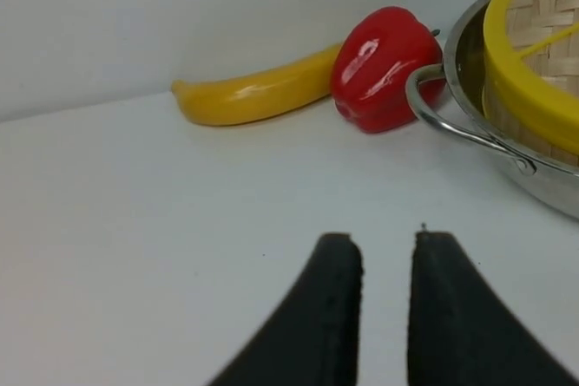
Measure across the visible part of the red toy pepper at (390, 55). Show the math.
Actual size ≈ 9.3 cm
Edge pixels: (356, 126), (411, 13)
Apparent size = √((411 - 356)² + (126 - 13)²) = 126 px
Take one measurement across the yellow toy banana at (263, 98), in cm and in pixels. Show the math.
Actual size ≈ 3.6 cm
Edge pixels: (257, 72), (268, 117)
Apparent size = √((268 - 257)² + (117 - 72)²) = 46 px
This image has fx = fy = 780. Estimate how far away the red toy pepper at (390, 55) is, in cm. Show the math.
Depth = focal length · actual size / apparent size = 780 · 9.3 / 126 = 57.6 cm
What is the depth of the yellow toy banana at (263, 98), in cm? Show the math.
Depth = focal length · actual size / apparent size = 780 · 3.6 / 46 = 61.0 cm
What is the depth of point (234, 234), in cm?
52.1
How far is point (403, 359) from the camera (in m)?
0.429
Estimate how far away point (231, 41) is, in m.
0.653
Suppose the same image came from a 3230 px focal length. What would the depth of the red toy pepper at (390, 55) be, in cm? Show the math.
Depth = focal length · actual size / apparent size = 3230 · 9.3 / 126 = 238.4 cm
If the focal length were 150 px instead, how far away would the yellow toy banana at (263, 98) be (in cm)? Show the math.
Depth = focal length · actual size / apparent size = 150 · 3.6 / 46 = 11.7 cm
